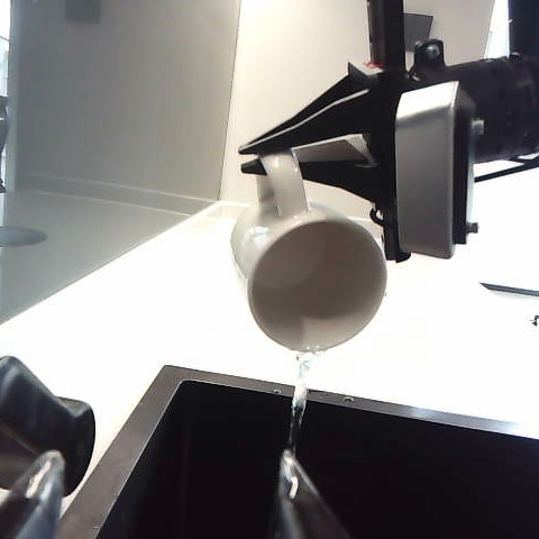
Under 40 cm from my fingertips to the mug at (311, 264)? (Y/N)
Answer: Y
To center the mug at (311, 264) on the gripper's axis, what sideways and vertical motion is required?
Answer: 6.9 cm right, then 8.4 cm down
